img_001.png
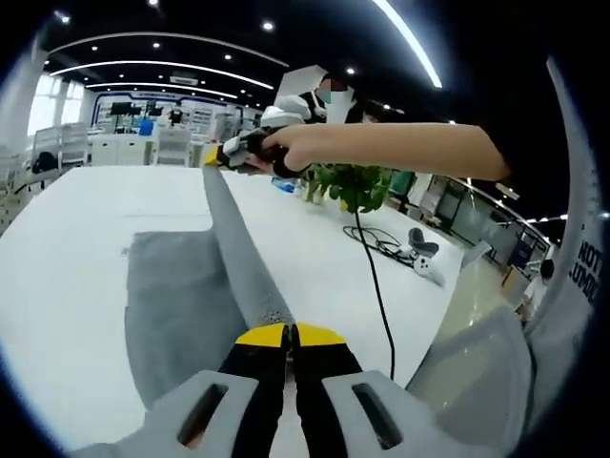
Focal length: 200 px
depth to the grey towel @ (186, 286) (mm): 271
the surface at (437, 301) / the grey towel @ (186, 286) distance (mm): 602
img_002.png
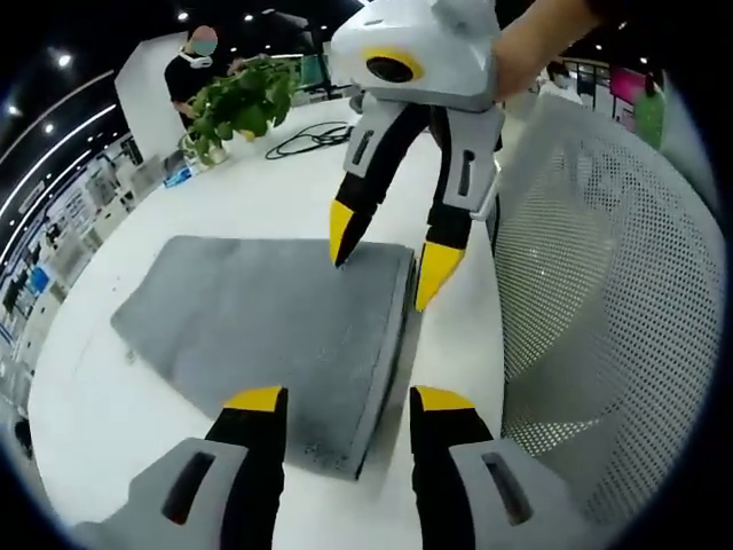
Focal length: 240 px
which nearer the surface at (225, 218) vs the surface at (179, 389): surface at (179, 389)
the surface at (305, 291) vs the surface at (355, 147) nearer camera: surface at (355, 147)
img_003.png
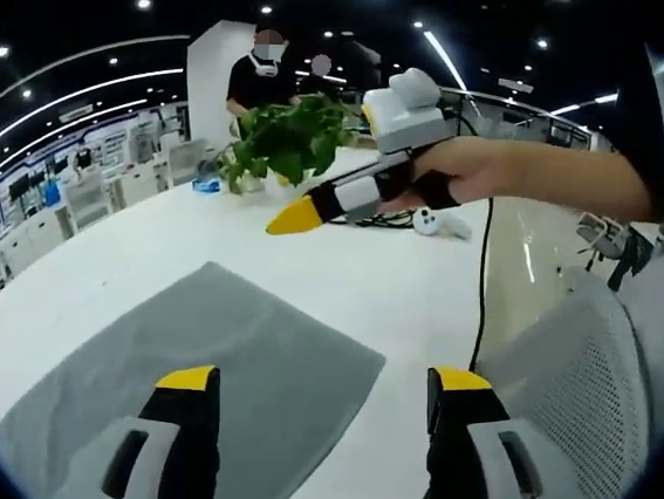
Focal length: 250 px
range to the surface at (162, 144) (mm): 2480
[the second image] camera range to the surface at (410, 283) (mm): 192
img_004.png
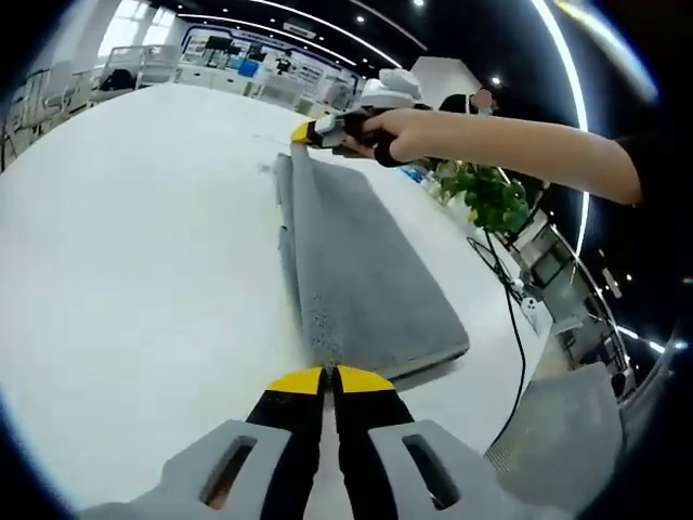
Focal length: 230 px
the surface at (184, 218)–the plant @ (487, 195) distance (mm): 843
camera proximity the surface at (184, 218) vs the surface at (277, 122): surface at (184, 218)
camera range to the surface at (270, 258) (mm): 186
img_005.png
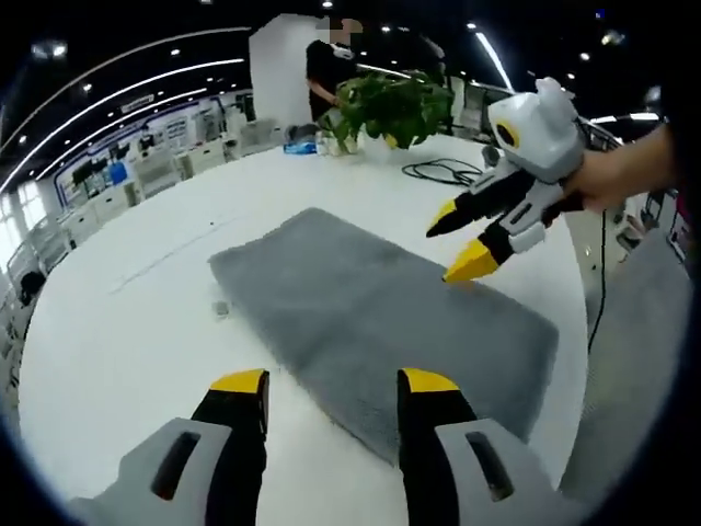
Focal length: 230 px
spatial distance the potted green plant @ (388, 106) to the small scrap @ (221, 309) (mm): 601
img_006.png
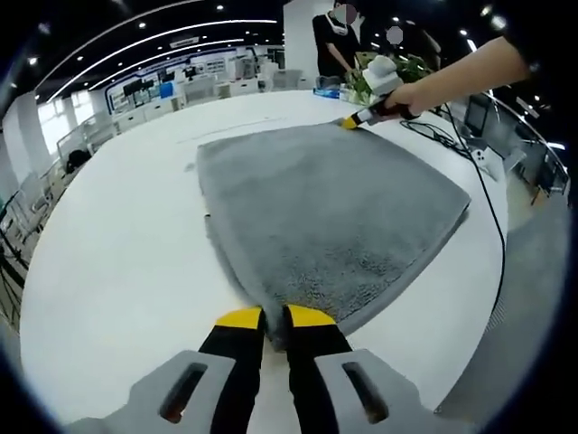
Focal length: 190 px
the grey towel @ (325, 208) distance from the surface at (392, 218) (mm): 72
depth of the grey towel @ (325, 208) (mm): 184
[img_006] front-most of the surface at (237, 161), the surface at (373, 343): surface at (373, 343)
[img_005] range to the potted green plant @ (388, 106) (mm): 504
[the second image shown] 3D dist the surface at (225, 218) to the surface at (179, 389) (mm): 284
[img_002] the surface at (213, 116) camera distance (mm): 440
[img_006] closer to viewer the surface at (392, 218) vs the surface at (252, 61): surface at (392, 218)
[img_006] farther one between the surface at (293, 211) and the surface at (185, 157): surface at (185, 157)
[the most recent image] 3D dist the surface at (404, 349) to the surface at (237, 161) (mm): 284
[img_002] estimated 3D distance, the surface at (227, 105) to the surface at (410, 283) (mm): 636
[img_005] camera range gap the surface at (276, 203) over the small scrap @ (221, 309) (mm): 207
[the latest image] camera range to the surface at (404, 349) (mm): 95
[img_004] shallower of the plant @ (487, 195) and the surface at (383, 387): surface at (383, 387)
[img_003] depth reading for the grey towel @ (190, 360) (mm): 235
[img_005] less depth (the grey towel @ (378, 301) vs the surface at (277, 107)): grey towel @ (378, 301)
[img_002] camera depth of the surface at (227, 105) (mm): 436
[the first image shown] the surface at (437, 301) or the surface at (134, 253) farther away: surface at (437, 301)
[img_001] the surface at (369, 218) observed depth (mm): 1034
